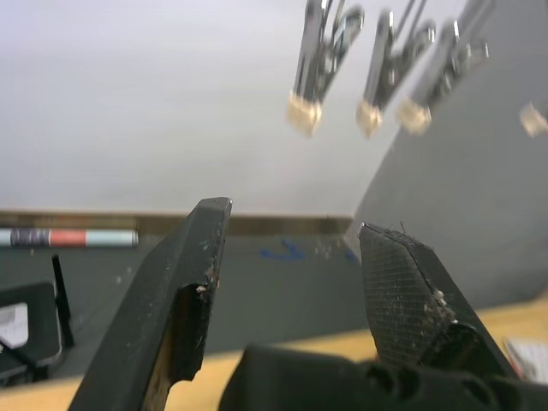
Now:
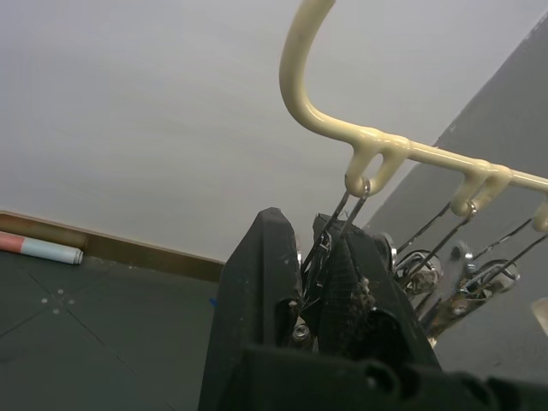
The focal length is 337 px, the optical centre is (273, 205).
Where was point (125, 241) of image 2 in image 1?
[171, 213]
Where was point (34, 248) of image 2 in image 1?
[96, 238]
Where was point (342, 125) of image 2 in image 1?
moved
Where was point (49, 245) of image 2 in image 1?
[107, 232]
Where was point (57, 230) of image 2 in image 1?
[110, 218]
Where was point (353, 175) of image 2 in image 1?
moved
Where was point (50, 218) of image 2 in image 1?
[101, 208]
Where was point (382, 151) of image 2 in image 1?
moved
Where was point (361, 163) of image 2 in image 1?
moved
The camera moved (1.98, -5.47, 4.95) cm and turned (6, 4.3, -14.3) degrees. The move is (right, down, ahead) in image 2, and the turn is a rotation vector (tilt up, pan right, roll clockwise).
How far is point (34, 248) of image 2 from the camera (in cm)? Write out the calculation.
In image 1: (96, 238)
Lens distortion: small
Corrected for the turn = (96, 238) rotated by (-6, -4.3, 14.3) degrees = (53, 225)
Disparity in y = 225 - 248 = -23 px
Pixels from centre = 225 - 205 = 20 px
Depth = (focal length × move down - pixels from centre × move ahead) / disparity = (337 × (-5.47) - 20 × 4.95) / (-23) = (-1843.39 - 99) / (-23) = -1942.39 / (-23) = 84.5 cm
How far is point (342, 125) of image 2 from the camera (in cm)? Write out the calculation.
In image 1: it moved, so can't triangulate
Estimated depth ≈ 9.1 cm
